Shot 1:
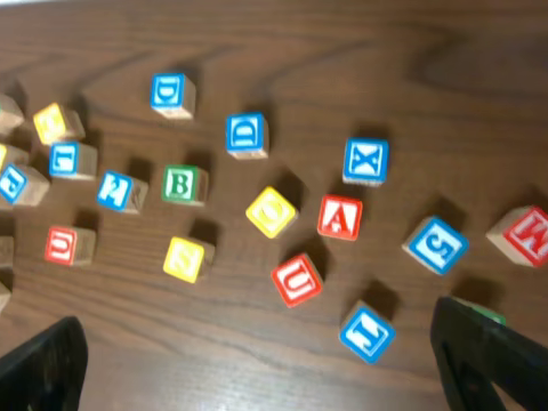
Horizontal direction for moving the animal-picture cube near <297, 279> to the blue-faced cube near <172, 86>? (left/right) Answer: Left.
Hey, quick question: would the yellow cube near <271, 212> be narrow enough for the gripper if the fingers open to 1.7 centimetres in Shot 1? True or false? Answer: False.
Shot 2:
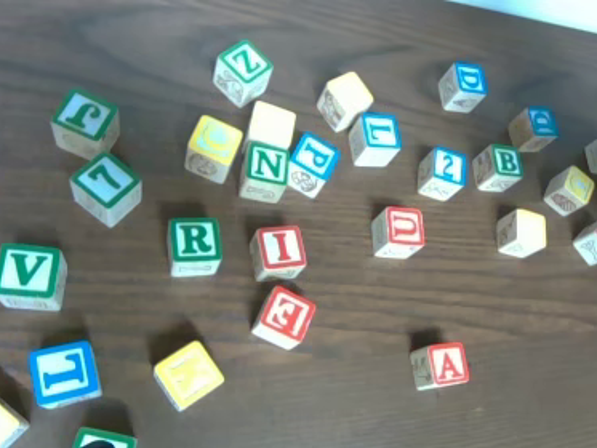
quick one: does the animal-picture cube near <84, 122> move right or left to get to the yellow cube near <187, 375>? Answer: Right.
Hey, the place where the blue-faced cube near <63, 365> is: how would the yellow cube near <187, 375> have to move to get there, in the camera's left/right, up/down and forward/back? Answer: Left: 6 centimetres, up: 1 centimetre, back: 2 centimetres.
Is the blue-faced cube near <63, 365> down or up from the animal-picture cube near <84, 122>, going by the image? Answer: Down.
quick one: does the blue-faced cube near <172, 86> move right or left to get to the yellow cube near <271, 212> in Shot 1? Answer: Right.
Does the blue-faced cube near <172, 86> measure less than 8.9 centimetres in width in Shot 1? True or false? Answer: True.
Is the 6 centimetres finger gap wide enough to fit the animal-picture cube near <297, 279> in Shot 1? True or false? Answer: True.
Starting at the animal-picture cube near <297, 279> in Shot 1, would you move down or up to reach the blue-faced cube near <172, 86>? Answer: Up.
